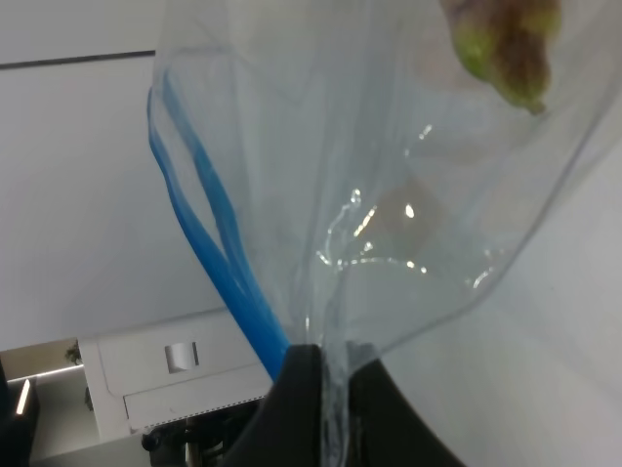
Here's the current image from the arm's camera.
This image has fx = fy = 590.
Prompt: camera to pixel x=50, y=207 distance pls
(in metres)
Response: 0.689 m from the camera.

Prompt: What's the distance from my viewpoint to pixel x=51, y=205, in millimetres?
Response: Estimated at 688 mm.

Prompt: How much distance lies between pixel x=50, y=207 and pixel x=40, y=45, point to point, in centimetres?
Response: My estimate is 18.5 cm.

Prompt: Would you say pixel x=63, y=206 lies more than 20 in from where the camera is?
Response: Yes

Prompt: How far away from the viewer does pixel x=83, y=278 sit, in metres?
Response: 0.753 m.

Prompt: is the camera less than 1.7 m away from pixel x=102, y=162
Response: Yes

